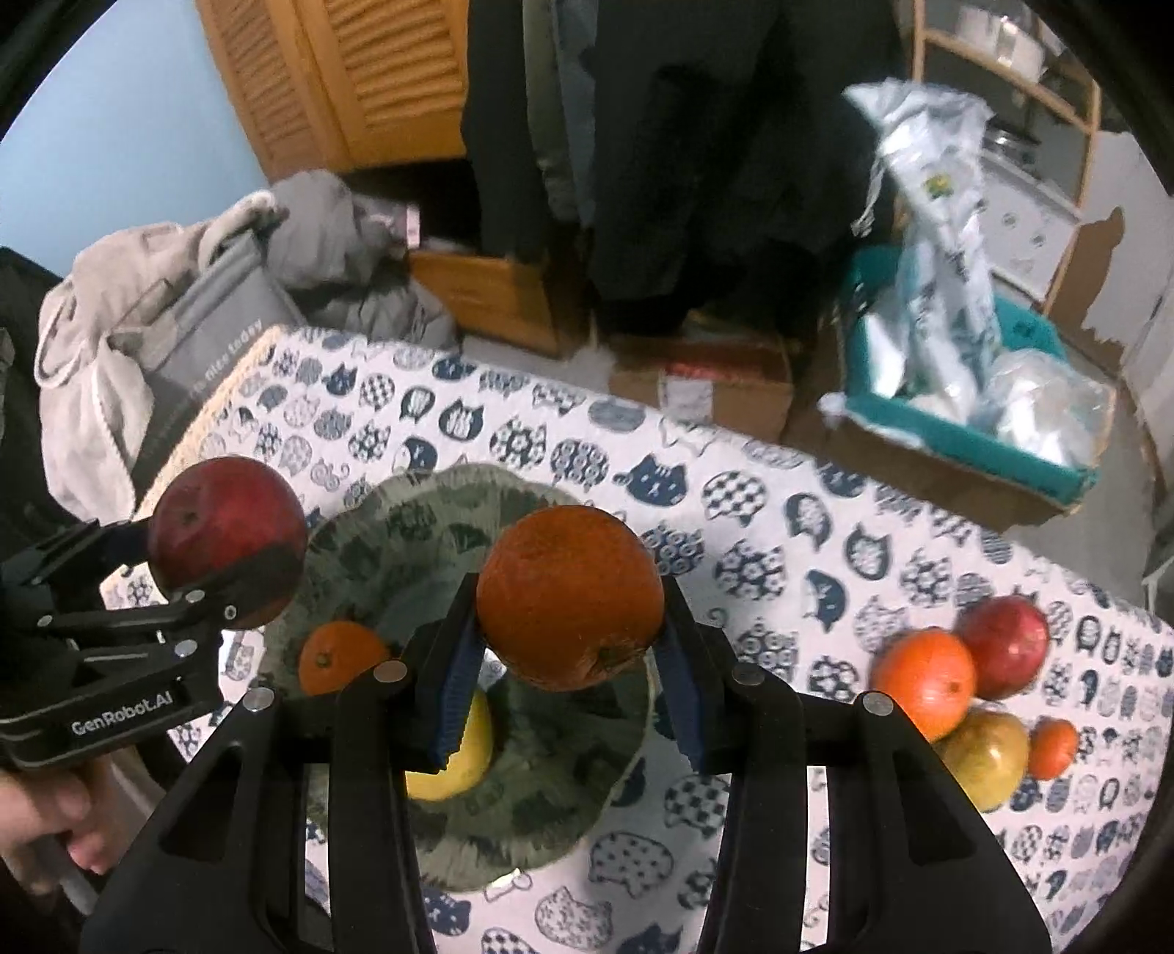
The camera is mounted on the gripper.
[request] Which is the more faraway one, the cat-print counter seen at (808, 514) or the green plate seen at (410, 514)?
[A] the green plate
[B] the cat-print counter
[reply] A
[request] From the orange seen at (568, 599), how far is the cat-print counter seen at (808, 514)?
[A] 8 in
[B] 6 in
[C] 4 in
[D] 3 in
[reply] A
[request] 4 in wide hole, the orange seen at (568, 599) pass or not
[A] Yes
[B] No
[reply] A
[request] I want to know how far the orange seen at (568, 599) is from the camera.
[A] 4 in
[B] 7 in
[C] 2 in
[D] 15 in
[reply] A
